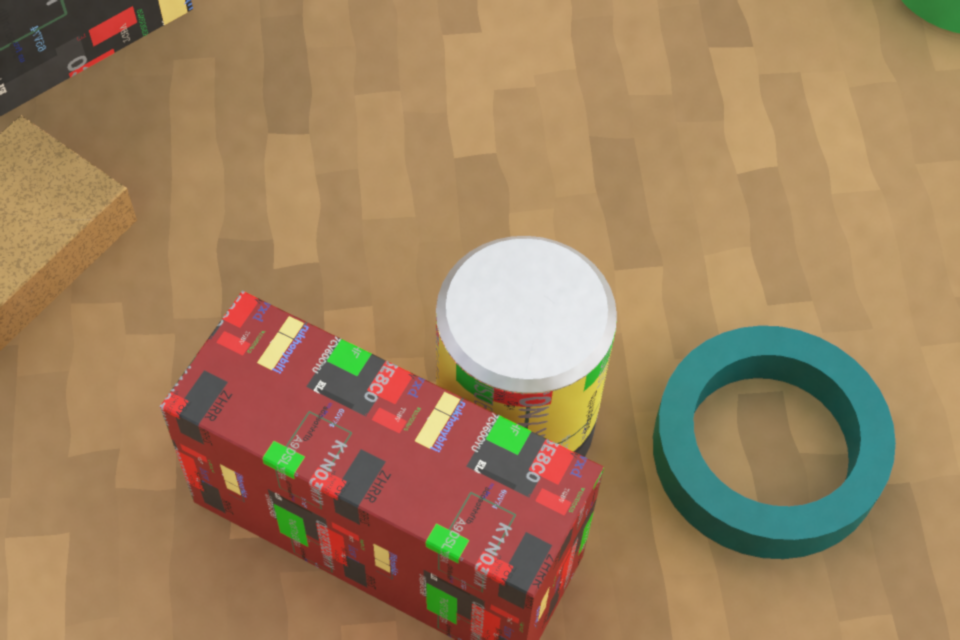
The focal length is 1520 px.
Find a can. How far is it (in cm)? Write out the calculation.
Position in the image: (528, 336)
Endpoints: (504, 417), (542, 237)
Apparent size = sqrt((542 - 504)^2 + (417 - 237)^2) = 184 px
Real size ≈ 7.7 cm
Depth = focal length * real size / apparent size = 1520 * 7.7 / 184 = 63.6 cm
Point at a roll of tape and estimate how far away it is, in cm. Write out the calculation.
Position in the image: (808, 374)
Endpoints: (665, 388), (879, 495)
Apparent size = sqrt((879 - 665)^2 + (495 - 388)^2) = 239 px
Real size ≈ 10.6 cm
Depth = focal length * real size / apparent size = 1520 * 10.6 / 239 = 67.4 cm
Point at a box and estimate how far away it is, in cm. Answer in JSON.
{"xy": [380, 475], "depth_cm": 59.1}
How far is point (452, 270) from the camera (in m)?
0.63
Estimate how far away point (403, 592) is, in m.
0.64
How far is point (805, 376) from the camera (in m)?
0.72
